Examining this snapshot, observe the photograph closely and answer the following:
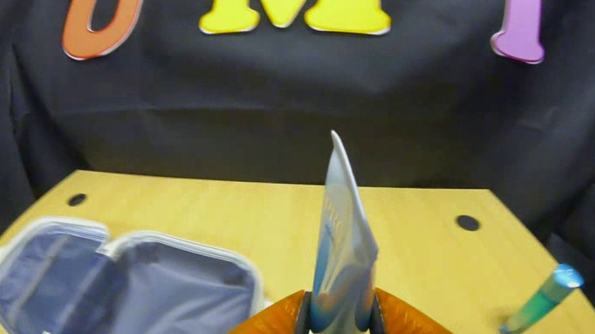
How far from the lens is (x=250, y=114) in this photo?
523 mm

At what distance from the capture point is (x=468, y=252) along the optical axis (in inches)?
15.01

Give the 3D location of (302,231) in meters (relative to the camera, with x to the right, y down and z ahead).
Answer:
(0.006, 0.120, 0.444)

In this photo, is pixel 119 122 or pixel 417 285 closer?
pixel 417 285

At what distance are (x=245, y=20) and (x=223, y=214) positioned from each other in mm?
403

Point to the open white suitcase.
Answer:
(119, 293)

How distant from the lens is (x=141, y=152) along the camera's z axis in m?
0.58

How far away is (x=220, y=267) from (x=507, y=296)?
409 mm

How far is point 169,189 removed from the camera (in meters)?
0.55

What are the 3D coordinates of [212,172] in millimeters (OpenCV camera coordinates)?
(-189, 11, 592)

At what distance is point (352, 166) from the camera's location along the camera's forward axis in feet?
1.84

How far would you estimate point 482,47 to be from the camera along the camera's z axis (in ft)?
1.33

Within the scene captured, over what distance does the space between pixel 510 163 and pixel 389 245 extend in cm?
41.2

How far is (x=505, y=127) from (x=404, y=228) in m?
0.36

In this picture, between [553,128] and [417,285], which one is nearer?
[417,285]

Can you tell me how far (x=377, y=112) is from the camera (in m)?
0.50

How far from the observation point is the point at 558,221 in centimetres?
59.0

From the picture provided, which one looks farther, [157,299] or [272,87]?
[272,87]
